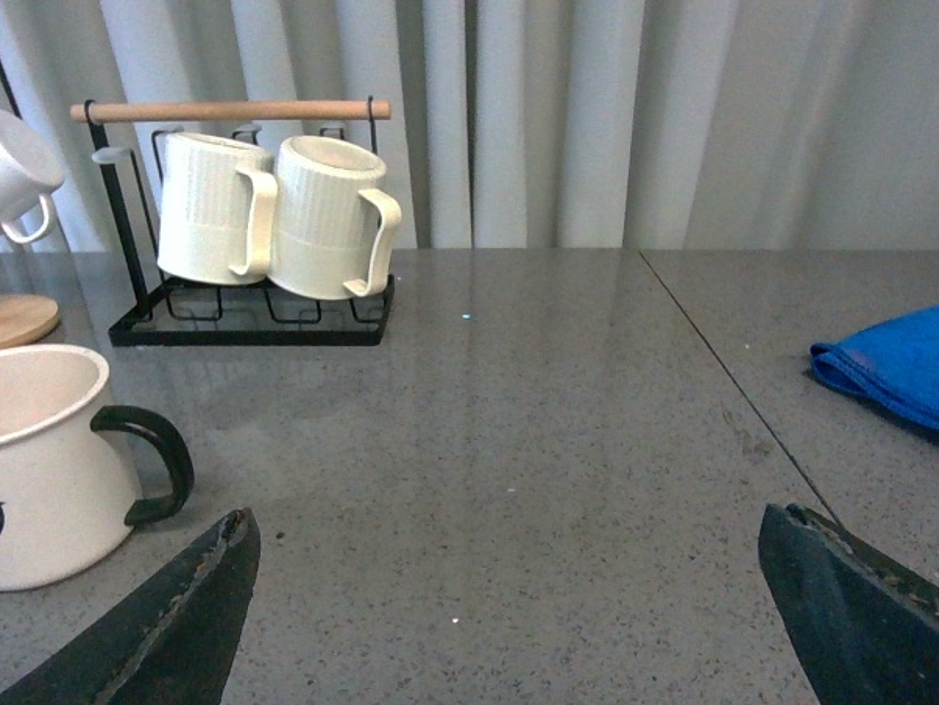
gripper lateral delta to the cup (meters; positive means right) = -0.18
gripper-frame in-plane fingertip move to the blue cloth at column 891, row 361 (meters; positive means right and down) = [0.29, 0.12]
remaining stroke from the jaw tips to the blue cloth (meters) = 0.28
